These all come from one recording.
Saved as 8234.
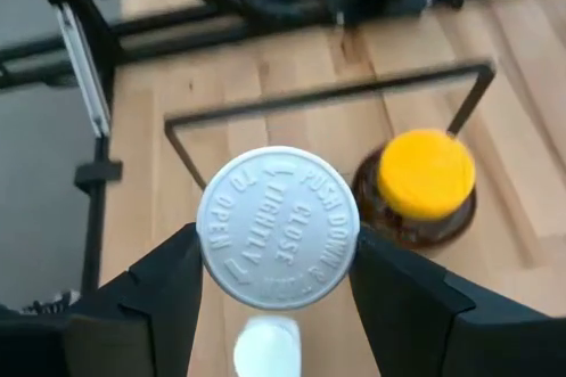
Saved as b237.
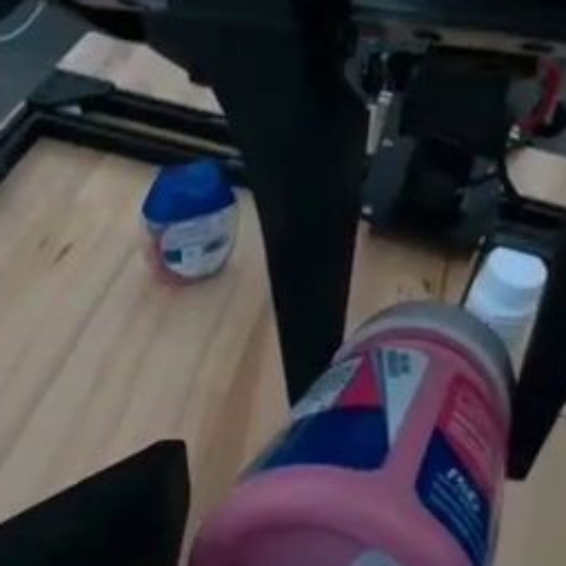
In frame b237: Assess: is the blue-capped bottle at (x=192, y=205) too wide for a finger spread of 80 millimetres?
no
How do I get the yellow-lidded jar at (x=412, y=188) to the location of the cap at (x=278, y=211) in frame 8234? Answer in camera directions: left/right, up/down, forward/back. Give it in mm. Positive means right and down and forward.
(-78, 2, -94)
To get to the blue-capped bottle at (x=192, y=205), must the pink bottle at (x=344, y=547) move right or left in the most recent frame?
left
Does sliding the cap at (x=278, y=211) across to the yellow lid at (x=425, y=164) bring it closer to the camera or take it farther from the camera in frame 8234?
farther
